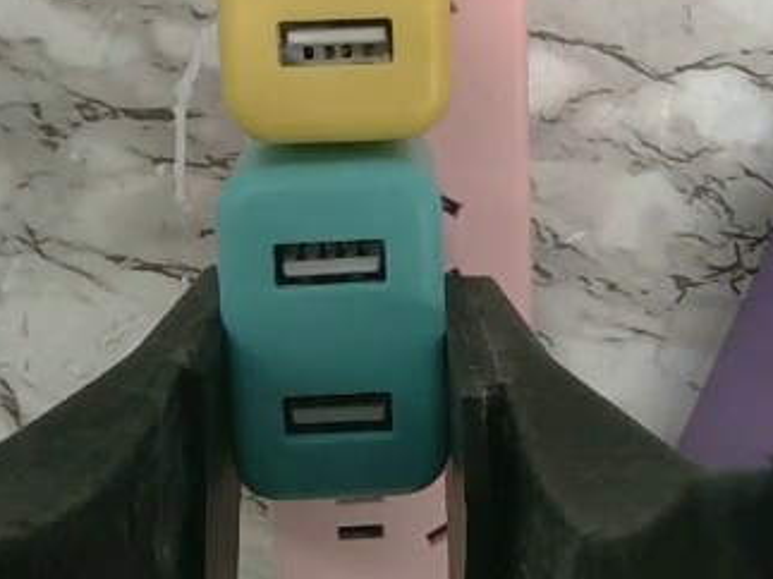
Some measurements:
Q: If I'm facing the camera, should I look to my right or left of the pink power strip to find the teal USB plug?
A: Right.
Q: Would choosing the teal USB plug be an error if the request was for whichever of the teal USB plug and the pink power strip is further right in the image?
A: Yes.
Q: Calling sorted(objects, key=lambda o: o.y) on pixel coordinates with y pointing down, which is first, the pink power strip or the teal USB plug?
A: The pink power strip.
